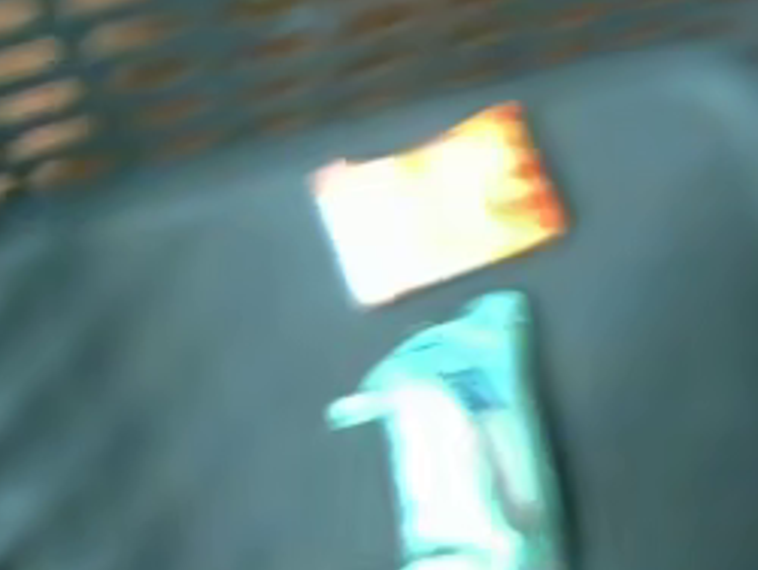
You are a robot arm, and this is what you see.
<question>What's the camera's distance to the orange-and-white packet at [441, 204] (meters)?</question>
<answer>Close to 0.375 meters.</answer>
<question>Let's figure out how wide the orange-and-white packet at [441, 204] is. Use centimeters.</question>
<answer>Around 5.4 centimeters across.</answer>
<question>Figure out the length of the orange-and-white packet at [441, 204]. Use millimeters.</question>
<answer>around 89 millimeters</answer>
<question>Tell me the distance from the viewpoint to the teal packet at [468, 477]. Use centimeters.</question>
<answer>The depth is 36.9 centimeters.</answer>
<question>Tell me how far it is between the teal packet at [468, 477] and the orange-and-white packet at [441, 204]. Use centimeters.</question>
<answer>About 10.4 centimeters, straight-line.</answer>
